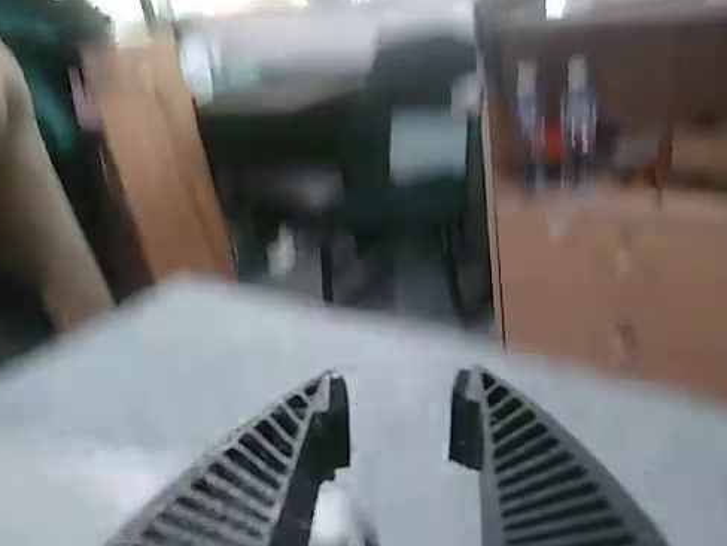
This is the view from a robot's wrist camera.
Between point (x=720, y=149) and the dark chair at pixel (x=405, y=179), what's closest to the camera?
point (x=720, y=149)
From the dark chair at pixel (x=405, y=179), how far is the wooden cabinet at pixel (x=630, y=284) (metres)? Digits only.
0.71
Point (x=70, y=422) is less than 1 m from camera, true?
yes
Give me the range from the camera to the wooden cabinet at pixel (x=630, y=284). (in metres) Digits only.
1.26
